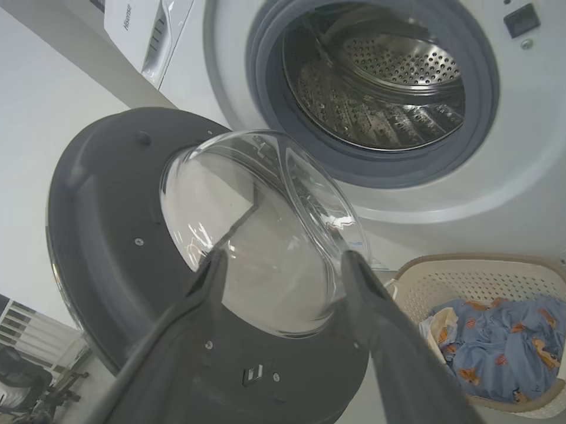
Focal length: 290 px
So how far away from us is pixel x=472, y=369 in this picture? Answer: 46.1 cm
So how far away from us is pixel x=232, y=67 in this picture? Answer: 42.9 cm
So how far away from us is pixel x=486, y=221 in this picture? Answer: 44.2 cm
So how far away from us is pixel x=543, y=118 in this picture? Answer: 29.6 cm
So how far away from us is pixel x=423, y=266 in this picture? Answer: 57.9 cm
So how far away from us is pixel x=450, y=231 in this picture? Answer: 50.1 cm
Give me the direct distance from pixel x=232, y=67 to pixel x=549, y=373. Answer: 62.1 cm
